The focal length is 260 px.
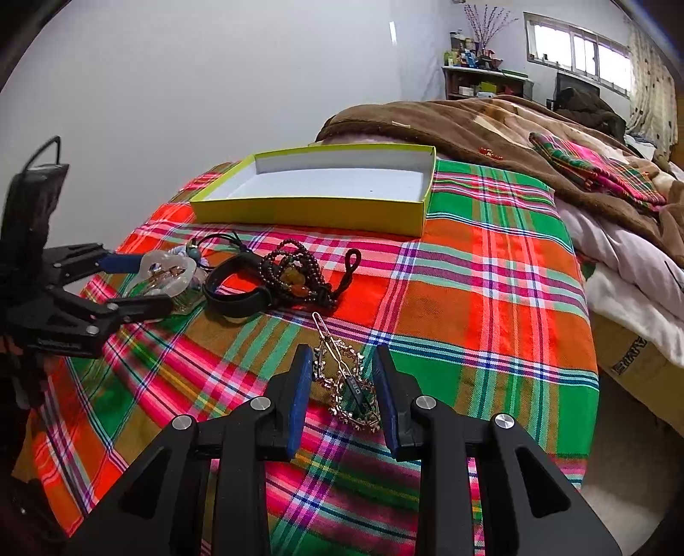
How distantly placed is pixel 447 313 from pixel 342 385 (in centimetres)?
7.7

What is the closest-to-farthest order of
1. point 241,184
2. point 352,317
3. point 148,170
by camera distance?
1. point 352,317
2. point 241,184
3. point 148,170

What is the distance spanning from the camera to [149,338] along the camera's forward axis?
17.8 cm

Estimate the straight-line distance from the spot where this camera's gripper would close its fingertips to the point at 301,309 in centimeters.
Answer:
5.7

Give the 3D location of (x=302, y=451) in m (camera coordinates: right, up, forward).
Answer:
(-0.018, -0.081, 0.111)

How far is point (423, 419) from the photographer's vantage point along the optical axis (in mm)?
69

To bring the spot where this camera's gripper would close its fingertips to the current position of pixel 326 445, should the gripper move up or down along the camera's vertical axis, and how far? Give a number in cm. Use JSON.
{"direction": "down", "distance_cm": 4.1}

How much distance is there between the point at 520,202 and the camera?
22.7 cm

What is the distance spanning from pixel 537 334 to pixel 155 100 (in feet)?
3.749

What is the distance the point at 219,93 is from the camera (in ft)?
2.436

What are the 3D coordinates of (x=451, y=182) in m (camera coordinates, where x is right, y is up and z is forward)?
(0.128, 0.120, 0.267)

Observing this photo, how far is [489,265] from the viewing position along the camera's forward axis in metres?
0.172

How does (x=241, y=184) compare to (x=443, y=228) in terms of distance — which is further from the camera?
(x=241, y=184)

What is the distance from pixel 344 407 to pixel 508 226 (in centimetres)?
20.8

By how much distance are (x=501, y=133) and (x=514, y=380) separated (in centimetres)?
66.2

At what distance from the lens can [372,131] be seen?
0.455 meters

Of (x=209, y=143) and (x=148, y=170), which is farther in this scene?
(x=209, y=143)

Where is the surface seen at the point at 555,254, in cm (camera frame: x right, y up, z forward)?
(18.5, 2.8, 16.8)

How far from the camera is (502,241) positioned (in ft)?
0.620

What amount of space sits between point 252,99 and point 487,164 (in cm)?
97.2

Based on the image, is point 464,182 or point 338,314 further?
point 464,182

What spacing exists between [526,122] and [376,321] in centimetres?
88.5

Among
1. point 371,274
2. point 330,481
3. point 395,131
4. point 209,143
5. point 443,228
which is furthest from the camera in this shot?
point 209,143

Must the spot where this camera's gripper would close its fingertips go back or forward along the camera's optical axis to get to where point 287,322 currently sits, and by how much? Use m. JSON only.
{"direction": "forward", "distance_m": 0.040}

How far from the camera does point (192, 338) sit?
6.74 inches

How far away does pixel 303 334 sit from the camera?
0.532 feet

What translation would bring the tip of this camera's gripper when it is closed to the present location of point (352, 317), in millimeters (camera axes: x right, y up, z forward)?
(7, 18, 35)
